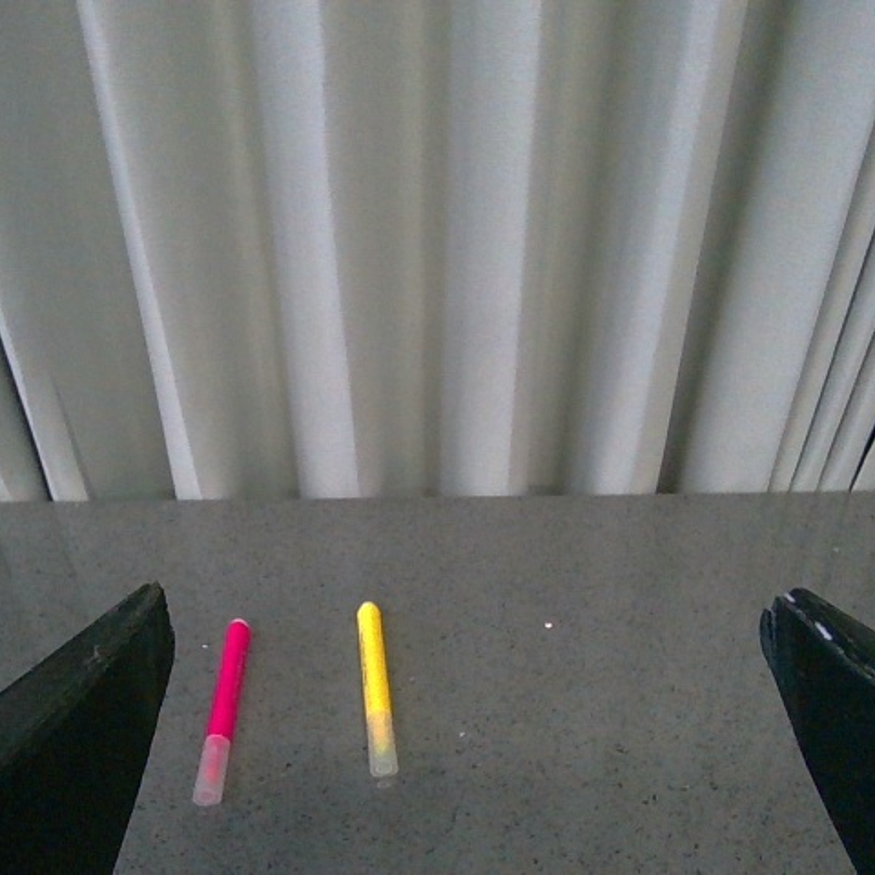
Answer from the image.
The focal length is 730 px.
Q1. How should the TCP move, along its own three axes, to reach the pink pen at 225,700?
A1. left by 4.5 in, down by 11.3 in and forward by 9.0 in

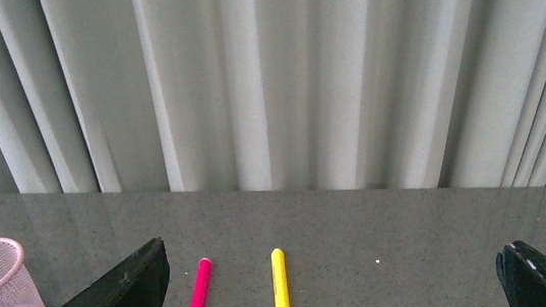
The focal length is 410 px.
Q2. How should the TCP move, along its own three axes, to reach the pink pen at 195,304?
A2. left by 4.6 in, down by 11.3 in and forward by 8.9 in

